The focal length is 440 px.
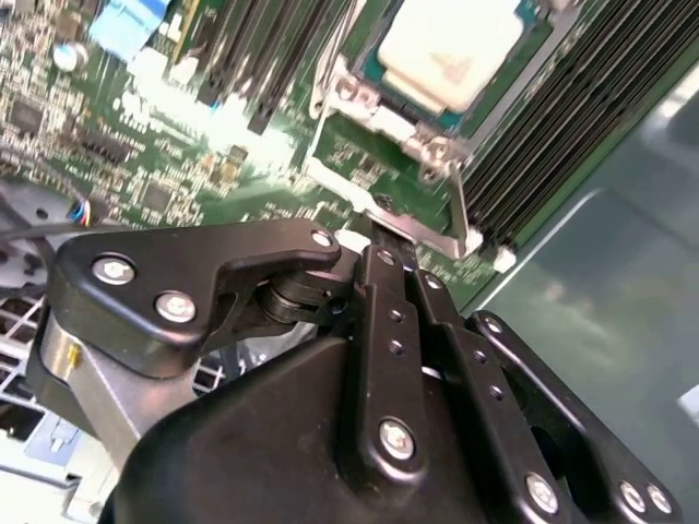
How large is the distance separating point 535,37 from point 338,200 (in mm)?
102

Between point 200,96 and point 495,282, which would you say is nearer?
point 200,96

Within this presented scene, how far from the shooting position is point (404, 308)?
0.099 metres

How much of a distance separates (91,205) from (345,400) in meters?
0.179

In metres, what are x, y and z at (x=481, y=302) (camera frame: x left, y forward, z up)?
(-0.070, 0.226, -0.022)

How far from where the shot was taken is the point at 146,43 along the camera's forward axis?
164 millimetres

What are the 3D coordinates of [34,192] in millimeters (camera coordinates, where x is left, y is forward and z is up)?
(151, 207, 32)

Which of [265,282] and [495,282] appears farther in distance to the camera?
[495,282]

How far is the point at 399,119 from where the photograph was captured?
0.580ft

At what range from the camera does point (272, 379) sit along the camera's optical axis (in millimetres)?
70

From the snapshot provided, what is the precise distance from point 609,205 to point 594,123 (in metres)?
0.035

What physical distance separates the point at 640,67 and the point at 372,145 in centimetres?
11.1

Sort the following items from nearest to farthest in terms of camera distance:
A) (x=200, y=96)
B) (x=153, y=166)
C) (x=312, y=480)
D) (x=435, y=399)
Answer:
1. (x=312, y=480)
2. (x=435, y=399)
3. (x=200, y=96)
4. (x=153, y=166)

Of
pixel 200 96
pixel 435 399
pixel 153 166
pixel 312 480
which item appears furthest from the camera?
pixel 153 166

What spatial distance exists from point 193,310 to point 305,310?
0.049 m

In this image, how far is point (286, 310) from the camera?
0.114m

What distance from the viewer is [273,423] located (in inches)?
2.48

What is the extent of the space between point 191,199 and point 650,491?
18.9 cm

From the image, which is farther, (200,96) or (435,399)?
(200,96)

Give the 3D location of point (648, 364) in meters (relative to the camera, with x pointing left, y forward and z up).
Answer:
(-0.096, 0.136, -0.033)

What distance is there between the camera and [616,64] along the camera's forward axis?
170mm

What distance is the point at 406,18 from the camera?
0.507 feet

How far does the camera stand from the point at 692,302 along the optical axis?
13.4cm
